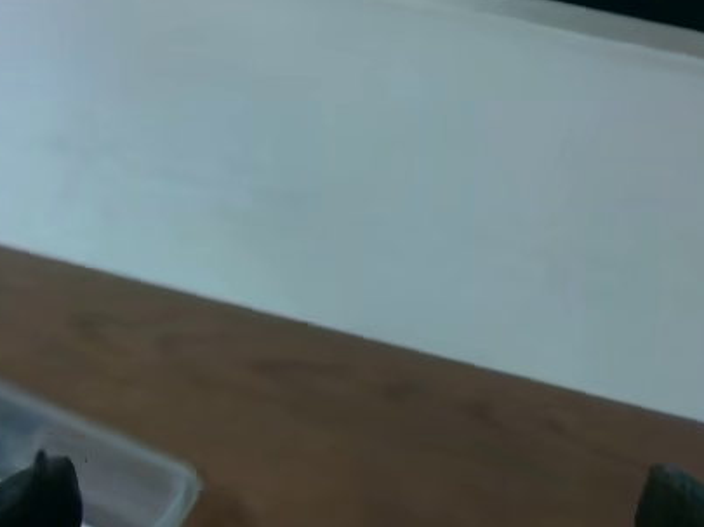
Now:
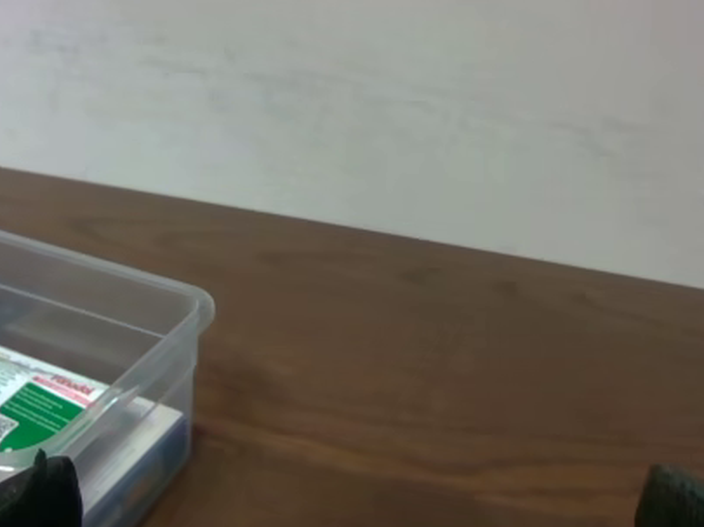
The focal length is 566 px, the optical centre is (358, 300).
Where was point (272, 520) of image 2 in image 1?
out of view
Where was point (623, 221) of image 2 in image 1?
[592, 348]
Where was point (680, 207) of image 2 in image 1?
[645, 340]
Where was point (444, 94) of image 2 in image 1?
[431, 224]
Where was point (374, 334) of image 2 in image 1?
[348, 463]
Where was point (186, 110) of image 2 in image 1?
[190, 216]
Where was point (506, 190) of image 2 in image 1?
[485, 311]
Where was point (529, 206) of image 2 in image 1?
[505, 327]
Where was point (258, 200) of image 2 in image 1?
[252, 300]
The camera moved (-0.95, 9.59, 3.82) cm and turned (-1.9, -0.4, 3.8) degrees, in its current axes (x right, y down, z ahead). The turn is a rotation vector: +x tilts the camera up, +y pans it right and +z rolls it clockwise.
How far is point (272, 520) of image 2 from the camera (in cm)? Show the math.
Same point in image 1: out of view, so can't triangulate
Depth ≈ 28.7 cm
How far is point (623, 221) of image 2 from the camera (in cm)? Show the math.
Same point in image 1: (592, 348)
Lens distortion: small
Corrected for the turn = (592, 348) rotated by (1.9, 0.4, -3.8) degrees = (598, 314)
Disparity in y = 314 − 221 = 93 px
Pixels from centre = 314 − 300 = 14 px
Depth = (focal length × move down − pixels from centre × move ahead) ÷ disparity = (566 × 9.59 − 14 × 3.82) ÷ 93 = (5427.94 − 53.48) ÷ 93 = 5374.46 ÷ 93 = 57.8 cm
